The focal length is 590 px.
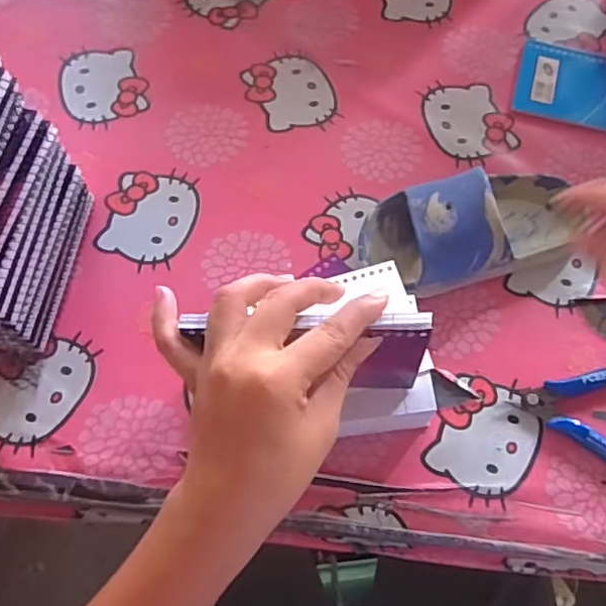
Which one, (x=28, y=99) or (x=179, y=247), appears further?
(x=28, y=99)

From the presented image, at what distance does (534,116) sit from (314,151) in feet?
0.64

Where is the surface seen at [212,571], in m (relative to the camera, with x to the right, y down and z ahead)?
(-0.041, 0.125, 0.276)

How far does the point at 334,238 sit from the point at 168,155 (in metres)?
0.16

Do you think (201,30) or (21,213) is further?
(201,30)

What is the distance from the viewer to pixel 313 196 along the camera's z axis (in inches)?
19.08

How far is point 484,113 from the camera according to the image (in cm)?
50.7

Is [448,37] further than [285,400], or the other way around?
[448,37]

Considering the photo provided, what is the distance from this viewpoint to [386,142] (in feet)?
1.65

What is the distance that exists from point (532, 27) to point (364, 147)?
212 mm

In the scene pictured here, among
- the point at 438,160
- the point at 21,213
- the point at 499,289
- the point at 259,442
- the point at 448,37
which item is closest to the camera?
the point at 259,442

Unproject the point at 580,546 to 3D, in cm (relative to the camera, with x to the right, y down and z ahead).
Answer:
(18.1, 15.8, 37.0)

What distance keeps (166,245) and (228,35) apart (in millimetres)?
219

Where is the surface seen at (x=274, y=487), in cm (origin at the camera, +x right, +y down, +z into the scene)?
(-1.2, 8.4, 26.9)

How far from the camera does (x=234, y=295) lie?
0.30 m

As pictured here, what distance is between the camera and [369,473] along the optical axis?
15.60 inches

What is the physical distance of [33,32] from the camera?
1.836ft

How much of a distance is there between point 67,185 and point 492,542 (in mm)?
385

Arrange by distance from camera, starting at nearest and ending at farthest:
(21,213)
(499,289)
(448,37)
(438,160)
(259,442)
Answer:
1. (259,442)
2. (21,213)
3. (499,289)
4. (438,160)
5. (448,37)

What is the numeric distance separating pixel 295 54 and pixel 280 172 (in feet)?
0.41

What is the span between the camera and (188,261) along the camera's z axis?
18.32 inches

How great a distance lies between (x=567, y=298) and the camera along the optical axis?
436 mm

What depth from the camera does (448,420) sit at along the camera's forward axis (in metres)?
0.41
